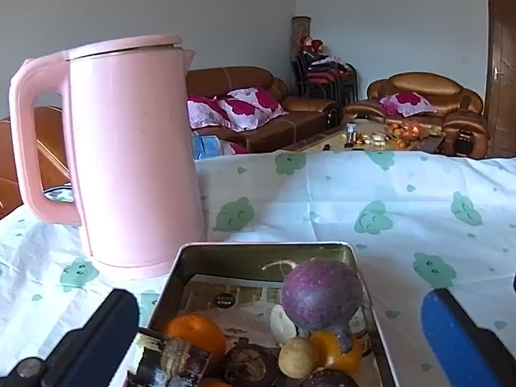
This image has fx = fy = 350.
If a depth cutoff kept only the closer of the pink kettle and the purple fruit @ (322, 293), would the pink kettle be kept? No
If the purple fruit @ (322, 293) were mistakenly moved to exactly where the pink kettle is, would it shift to the left or right? Left
Taking min over x of the image's centre point and the pink kettle, which would be picked, the object or the centre? The object
Using a depth slice that isolates whichever of the purple fruit @ (322, 293) and the pink kettle is nearer, would the slice exclude the pink kettle? Yes
In a per-half count of items, which half's total, left or right, does the white cloth @ (414, 213) not add to? Left
In a y-up frame laid over the photo, is the y component of the offset vector from the purple fruit @ (322, 293) toward the pink kettle negative or positive? Positive
